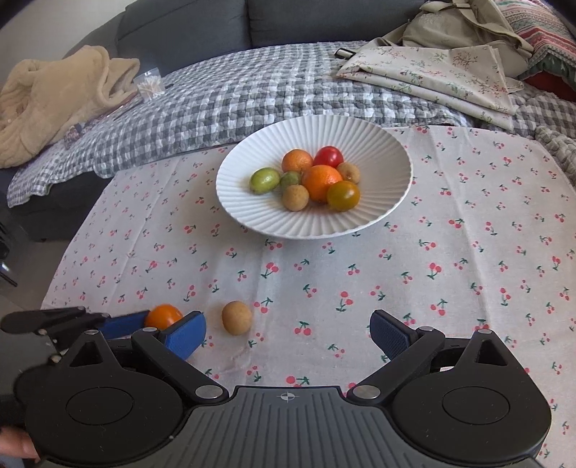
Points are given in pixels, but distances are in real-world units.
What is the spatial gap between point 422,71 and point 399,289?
39.8cm

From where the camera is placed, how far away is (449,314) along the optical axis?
19.2 centimetres

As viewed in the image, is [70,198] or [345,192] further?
[70,198]

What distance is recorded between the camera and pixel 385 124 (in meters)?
0.341

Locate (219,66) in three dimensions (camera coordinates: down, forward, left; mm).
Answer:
(-519, 618, 196)

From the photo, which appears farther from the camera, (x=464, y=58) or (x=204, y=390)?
(x=464, y=58)

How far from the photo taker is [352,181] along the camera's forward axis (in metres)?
0.277

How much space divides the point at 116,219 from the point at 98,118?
665mm

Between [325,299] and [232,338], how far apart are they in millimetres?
88

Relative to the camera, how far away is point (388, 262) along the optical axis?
0.236m

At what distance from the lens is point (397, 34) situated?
20.64 inches

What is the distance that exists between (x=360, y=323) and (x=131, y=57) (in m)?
1.200

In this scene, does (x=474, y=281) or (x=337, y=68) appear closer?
(x=474, y=281)

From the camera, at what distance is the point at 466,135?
29.3 centimetres

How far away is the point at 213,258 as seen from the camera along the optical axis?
0.281 m

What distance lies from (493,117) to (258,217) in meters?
0.386

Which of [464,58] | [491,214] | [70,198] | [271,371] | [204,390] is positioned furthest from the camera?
[70,198]

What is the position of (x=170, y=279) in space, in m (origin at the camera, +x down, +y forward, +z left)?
(0.034, 0.279, 0.132)

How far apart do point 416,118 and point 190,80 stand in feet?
1.872

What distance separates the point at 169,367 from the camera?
6.5cm

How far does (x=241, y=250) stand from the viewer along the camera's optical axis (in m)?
0.278

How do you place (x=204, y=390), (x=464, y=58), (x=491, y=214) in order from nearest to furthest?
1. (x=204, y=390)
2. (x=491, y=214)
3. (x=464, y=58)

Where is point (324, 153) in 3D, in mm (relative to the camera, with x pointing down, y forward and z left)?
(-108, 287, -40)
